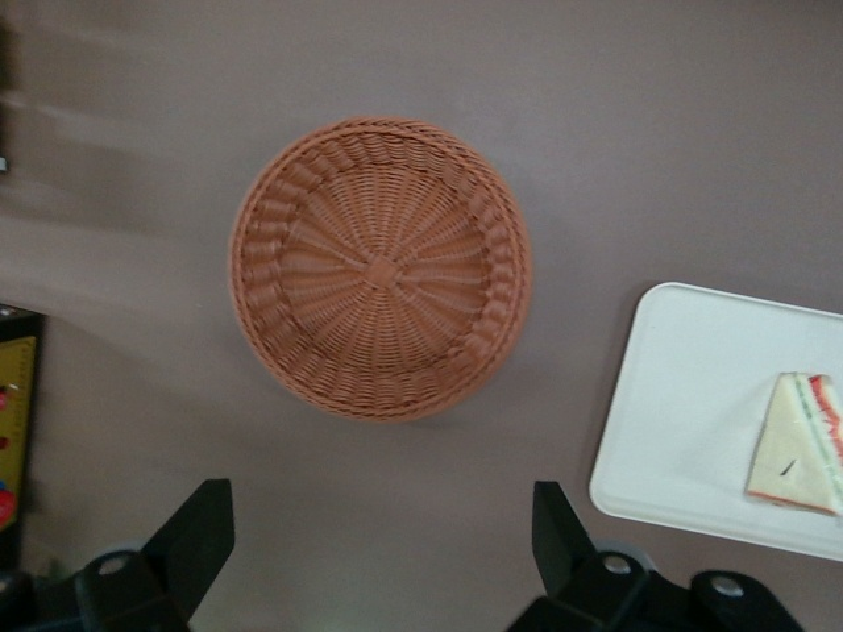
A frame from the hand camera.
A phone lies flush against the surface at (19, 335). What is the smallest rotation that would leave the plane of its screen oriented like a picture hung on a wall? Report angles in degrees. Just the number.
3
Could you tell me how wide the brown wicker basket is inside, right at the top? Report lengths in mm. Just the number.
274
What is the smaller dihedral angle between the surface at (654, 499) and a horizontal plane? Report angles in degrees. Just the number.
0
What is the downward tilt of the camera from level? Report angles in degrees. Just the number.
81
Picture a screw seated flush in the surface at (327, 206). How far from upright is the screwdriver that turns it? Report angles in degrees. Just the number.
4
